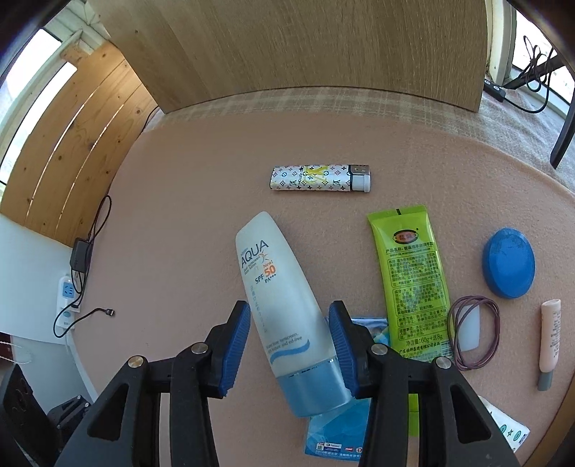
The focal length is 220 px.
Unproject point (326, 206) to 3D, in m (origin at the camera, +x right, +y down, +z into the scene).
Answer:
(0.029, -0.033, 0.168)

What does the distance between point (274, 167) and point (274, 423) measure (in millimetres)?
222

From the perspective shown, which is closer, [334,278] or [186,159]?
[334,278]

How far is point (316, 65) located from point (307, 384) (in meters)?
0.298

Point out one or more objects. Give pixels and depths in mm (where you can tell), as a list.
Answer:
- pink felt table (187, 223): 221 mm
- wooden board (288, 47)
- white AQUA sunscreen tube (277, 287): 133 mm
- green tube (413, 280): 121 mm
- patterned lighter (320, 179): 164 mm
- blue round lid (509, 264)

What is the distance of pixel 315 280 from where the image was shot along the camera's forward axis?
0.509 feet

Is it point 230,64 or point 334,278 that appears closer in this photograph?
point 334,278

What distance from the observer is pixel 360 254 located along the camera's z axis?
148 mm

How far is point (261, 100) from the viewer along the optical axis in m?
0.246

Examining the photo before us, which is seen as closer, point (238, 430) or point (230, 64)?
point (238, 430)

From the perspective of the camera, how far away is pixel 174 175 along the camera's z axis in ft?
0.861

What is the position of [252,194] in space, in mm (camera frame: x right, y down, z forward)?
(-34, -51, 199)

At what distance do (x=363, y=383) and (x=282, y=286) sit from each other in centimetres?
7.8

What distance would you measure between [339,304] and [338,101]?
8.33 inches

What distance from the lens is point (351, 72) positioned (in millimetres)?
179

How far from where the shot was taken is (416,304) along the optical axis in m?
0.116

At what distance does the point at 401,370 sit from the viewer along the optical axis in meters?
0.063

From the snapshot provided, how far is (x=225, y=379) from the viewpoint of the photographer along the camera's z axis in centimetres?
7.0
